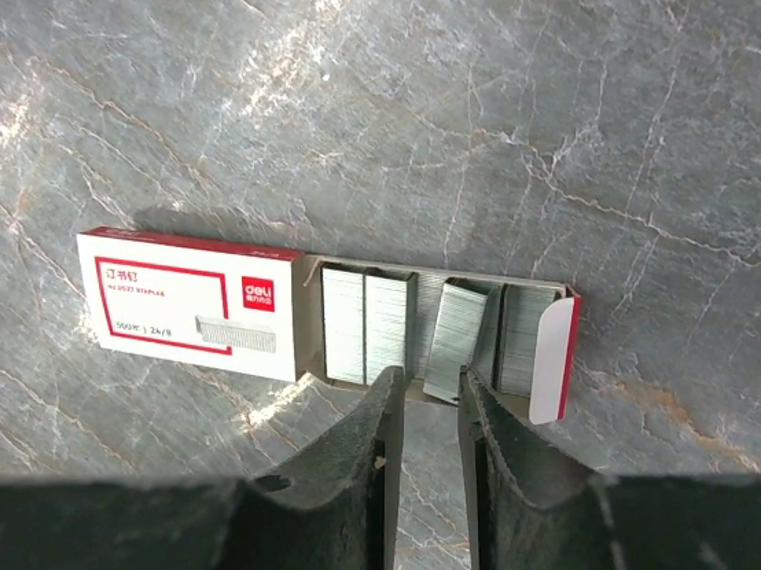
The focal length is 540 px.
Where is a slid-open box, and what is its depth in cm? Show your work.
Position in the image: (272, 313)
Edge pixels: (86, 293), (571, 356)
Size in the image = √((571 − 86)² + (356 − 293)²) = 489 px
Real size ≈ 14.7 cm
Distance from the camera = focal length × real size / size in the image = 540 × 14.7 / 489 = 16.2 cm
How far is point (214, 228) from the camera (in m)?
0.164
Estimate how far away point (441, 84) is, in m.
0.130
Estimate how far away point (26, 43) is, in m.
0.155
